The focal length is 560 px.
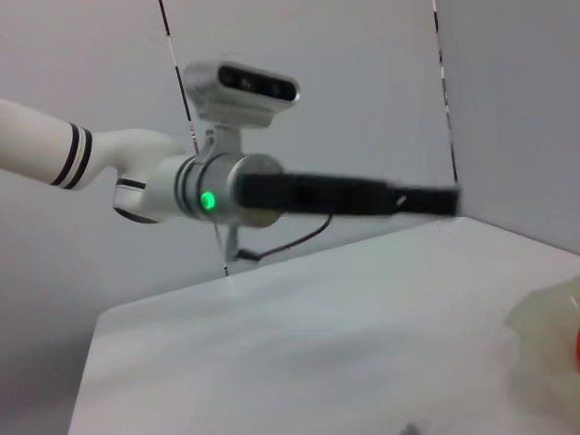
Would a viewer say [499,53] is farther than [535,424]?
Yes

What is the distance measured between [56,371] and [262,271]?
34.8 cm

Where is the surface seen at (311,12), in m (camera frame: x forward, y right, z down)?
(0.832, 0.032, -0.303)

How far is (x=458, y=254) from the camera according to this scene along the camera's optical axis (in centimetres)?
77.1

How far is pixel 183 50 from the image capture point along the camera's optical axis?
80.9cm

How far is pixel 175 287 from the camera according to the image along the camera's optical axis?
2.888 feet

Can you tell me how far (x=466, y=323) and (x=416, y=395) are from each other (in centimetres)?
13.5

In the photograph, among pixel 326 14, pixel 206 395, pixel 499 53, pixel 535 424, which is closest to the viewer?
pixel 535 424

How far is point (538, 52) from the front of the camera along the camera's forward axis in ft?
2.19

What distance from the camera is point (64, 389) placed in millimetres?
873

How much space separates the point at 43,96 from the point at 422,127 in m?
0.57

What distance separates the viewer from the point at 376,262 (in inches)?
31.55

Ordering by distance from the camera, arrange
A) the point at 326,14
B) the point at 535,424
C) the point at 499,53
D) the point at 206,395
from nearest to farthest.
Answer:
the point at 535,424 < the point at 206,395 < the point at 499,53 < the point at 326,14

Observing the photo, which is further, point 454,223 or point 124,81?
point 454,223

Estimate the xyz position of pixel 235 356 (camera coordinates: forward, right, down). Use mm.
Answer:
(604, -58, 150)

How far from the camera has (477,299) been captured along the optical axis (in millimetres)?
624

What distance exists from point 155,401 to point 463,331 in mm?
310

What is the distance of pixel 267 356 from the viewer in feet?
1.94

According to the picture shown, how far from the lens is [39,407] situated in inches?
34.30

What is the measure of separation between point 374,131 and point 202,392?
0.51 metres

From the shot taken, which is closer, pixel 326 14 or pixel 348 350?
pixel 348 350

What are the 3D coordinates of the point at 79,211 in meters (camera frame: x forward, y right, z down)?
(0.827, -0.307, -0.009)
